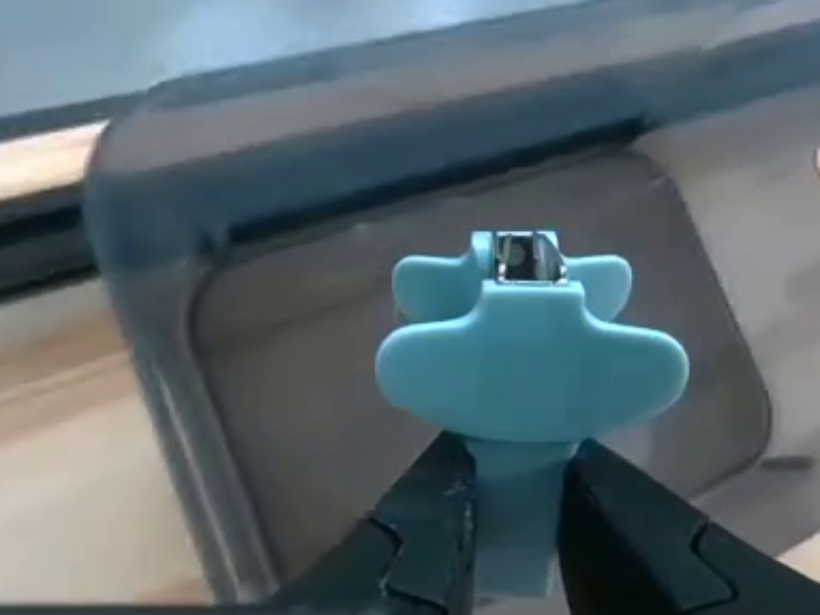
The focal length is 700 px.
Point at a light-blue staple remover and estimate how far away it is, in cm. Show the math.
Pixel: (532, 356)
Edge pixels: (456, 434), (666, 334)
Apparent size = sqrt((666 - 456)^2 + (434 - 334)^2) = 233 px
Physical size ≈ 2.9 cm
Distance = focal length * physical size / apparent size = 700 * 2.9 / 233 = 8.7 cm
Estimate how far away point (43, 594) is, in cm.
17.3
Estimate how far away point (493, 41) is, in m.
0.168
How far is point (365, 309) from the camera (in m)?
0.211
